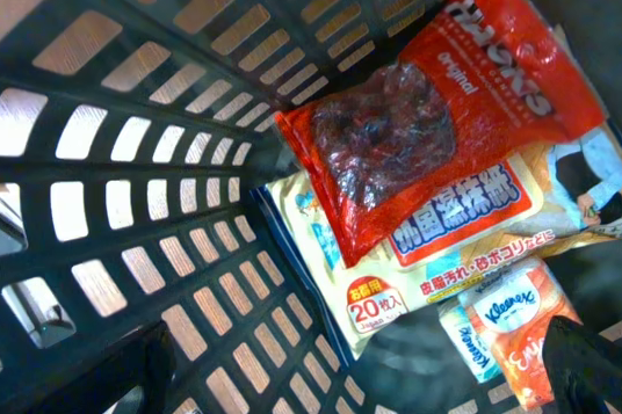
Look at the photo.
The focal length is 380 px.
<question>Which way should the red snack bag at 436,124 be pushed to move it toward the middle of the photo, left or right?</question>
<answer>left</answer>
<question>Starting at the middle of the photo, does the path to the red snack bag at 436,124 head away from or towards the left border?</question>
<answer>away from</answer>
